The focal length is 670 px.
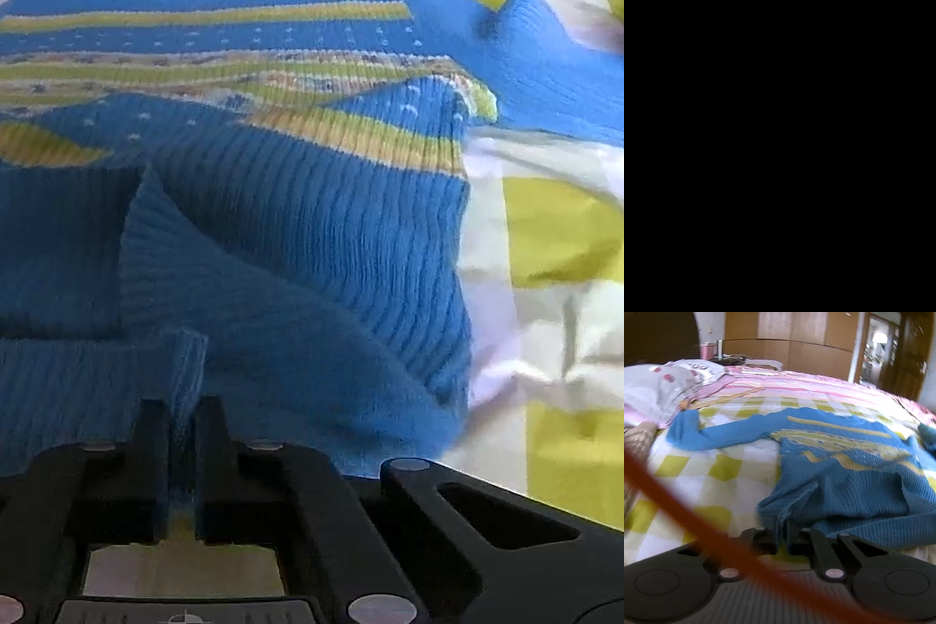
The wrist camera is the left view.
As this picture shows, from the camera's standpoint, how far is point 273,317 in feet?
0.64

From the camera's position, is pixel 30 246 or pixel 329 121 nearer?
pixel 30 246

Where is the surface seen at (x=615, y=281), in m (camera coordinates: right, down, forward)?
(0.118, -0.009, 0.241)

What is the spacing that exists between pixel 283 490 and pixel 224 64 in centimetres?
29.5

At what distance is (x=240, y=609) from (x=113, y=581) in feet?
0.41

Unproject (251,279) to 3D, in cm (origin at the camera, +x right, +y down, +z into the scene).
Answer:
(-2.0, -1.0, 21.6)

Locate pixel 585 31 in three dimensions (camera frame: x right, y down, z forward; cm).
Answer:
(18.0, -16.9, 37.3)

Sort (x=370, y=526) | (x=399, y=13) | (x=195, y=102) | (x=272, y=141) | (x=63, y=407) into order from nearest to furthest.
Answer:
(x=370, y=526) → (x=63, y=407) → (x=272, y=141) → (x=195, y=102) → (x=399, y=13)

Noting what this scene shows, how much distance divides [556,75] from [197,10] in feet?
0.73

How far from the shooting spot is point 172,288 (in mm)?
212

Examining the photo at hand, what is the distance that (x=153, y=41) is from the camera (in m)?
0.36

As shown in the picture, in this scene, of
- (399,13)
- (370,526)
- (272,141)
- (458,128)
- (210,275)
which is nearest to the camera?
(370,526)

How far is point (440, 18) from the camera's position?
360 millimetres

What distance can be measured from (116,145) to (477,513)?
0.838ft

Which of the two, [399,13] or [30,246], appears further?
[399,13]

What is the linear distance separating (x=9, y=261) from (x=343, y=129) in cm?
14.2

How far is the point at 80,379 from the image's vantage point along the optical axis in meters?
0.16

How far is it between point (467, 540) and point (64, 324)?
6.86 inches

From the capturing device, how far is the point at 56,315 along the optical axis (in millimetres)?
215

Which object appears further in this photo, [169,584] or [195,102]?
[195,102]

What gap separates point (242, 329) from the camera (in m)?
0.19

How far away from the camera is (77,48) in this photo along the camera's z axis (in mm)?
362

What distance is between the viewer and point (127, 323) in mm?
208
